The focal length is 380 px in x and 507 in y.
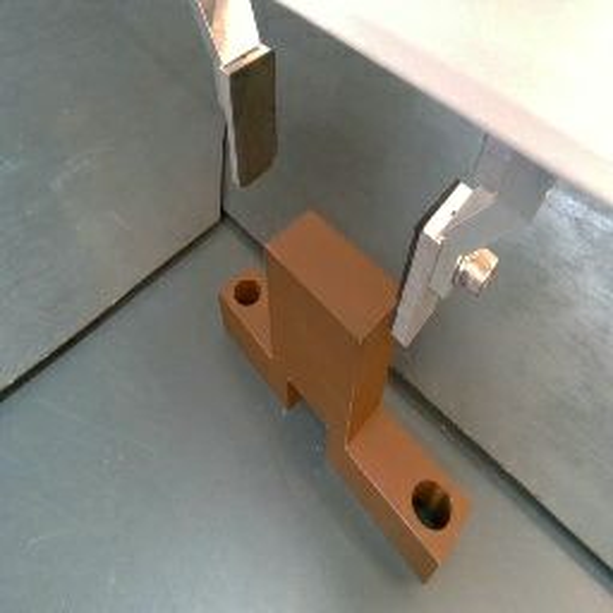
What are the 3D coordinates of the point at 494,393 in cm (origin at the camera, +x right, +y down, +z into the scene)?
(11.5, 3.7, 22.0)

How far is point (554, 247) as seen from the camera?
209 millimetres

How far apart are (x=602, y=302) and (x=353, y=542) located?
0.17m

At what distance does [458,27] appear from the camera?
2.66 inches

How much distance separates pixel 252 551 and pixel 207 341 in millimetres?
117

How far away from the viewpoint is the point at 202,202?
0.33m

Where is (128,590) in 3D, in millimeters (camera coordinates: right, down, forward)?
(-90, 111, 195)

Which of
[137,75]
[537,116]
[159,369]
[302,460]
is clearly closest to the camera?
[537,116]

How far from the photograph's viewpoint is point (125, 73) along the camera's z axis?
0.29 meters

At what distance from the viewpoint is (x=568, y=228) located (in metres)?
0.21

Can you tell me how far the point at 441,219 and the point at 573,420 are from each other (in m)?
0.15

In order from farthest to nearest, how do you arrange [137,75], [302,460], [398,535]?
1. [137,75]
2. [302,460]
3. [398,535]

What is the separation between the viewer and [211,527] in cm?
21.1

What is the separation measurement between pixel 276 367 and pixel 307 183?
4.70 inches

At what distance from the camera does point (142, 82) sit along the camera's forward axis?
0.30 m

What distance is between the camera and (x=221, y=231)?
0.34 meters

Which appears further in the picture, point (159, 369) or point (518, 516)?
point (159, 369)

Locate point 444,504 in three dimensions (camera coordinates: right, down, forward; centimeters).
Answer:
(7.5, 7.6, 19.3)

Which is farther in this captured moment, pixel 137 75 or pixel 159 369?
pixel 137 75

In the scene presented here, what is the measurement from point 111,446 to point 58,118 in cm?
18.0

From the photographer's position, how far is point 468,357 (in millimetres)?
228

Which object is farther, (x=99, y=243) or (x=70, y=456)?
(x=99, y=243)
